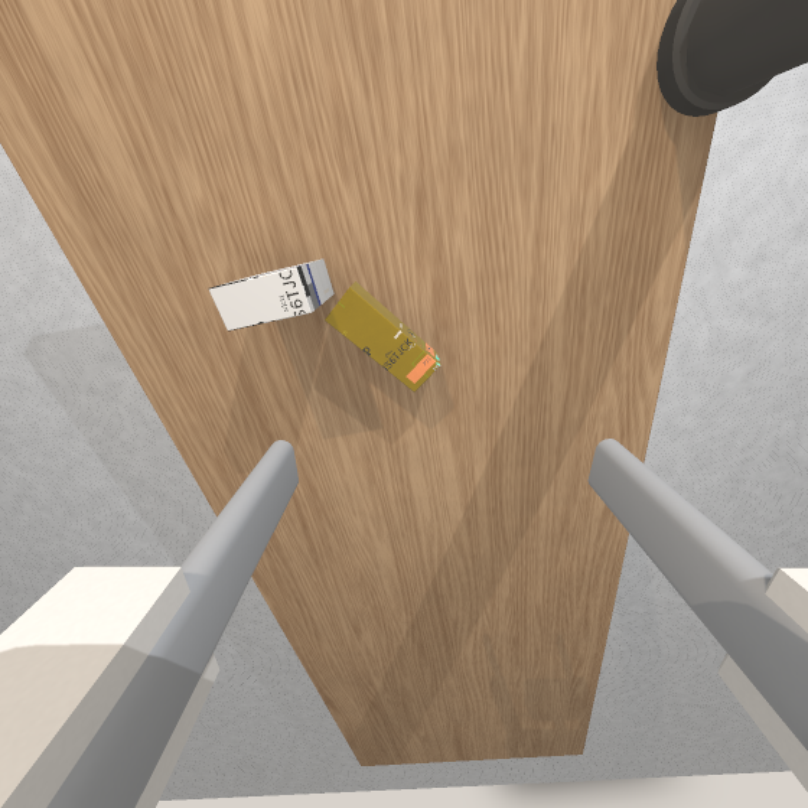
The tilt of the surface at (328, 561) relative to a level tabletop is 0 deg.
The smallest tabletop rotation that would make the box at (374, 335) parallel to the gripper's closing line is 42 deg.
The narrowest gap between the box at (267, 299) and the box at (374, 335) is 0.01m.
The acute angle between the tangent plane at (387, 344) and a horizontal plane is 0 deg.
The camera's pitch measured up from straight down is 27 deg.
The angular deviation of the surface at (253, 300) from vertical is 90 deg.
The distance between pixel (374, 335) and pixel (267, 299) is 0.10m.
